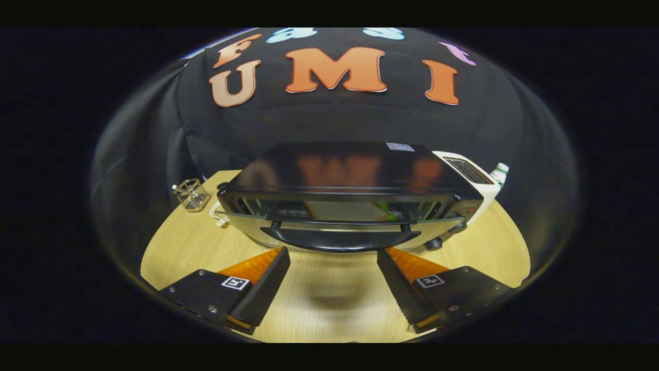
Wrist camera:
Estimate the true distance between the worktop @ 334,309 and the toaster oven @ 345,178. ~9.2 inches.
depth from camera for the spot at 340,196 ~7.0 inches.
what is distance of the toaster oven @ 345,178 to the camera ~8.1 inches.
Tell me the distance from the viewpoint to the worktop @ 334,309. ~7.6 inches.
